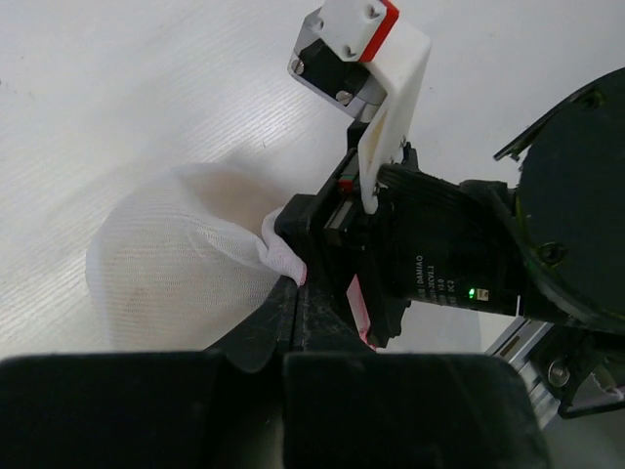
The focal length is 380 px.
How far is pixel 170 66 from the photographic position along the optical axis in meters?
0.276

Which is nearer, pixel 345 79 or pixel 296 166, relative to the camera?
pixel 345 79

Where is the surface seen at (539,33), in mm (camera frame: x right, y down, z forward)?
(231, -212, 388)

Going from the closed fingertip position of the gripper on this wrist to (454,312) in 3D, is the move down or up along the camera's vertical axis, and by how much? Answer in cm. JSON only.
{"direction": "down", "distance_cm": 5.3}

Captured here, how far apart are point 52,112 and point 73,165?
0.037m

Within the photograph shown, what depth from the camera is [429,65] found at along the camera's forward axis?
0.347 meters

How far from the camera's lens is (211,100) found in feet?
0.941

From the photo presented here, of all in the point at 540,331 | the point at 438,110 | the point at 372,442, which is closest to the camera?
the point at 372,442

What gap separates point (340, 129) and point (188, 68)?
0.126 m

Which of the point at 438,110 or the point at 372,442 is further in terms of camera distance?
the point at 438,110

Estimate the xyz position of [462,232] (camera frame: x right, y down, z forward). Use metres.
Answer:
(0.060, -0.003, 0.156)

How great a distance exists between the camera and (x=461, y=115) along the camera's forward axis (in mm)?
360

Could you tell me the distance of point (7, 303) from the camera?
0.817ft

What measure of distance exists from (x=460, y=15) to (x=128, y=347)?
1.286 feet

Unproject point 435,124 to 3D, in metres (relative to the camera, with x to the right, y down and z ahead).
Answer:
(0.110, -0.106, 0.351)

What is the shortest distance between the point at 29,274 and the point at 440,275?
10.26 inches

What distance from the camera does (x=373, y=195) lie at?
0.507 ft

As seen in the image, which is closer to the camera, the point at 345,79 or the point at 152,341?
the point at 345,79

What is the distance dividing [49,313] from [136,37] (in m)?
0.201

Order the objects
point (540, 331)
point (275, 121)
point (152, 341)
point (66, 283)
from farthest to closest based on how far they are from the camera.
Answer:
1. point (540, 331)
2. point (275, 121)
3. point (66, 283)
4. point (152, 341)

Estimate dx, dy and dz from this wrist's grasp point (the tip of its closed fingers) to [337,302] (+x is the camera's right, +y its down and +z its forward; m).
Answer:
(0.015, 0.011, 0.016)

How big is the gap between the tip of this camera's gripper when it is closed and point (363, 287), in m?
0.034

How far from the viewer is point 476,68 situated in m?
0.364

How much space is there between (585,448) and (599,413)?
4.3cm

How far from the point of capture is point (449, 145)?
357 millimetres

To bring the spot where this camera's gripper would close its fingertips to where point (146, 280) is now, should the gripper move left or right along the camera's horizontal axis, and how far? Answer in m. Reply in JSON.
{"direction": "left", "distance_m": 0.086}

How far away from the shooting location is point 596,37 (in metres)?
0.415
